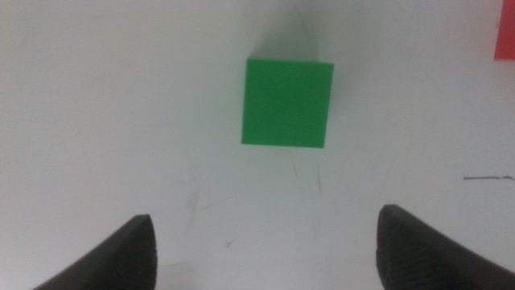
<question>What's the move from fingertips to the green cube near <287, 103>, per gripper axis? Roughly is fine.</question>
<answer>0.01 meters right, then 0.02 meters up, then 0.10 meters forward</answer>
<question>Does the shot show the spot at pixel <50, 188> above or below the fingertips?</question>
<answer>above</answer>
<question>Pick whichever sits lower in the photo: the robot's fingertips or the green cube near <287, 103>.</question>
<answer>the robot's fingertips</answer>
